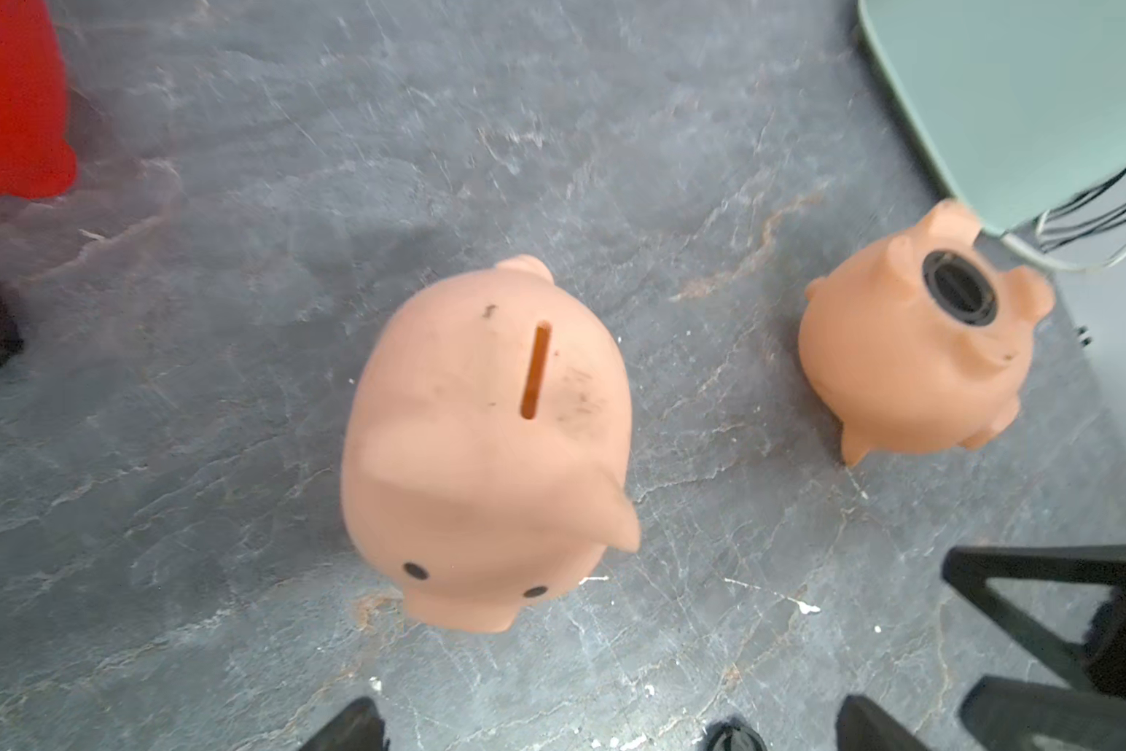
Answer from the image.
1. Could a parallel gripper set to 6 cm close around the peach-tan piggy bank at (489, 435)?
No.
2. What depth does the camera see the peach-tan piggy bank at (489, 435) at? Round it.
About 0.14 m.
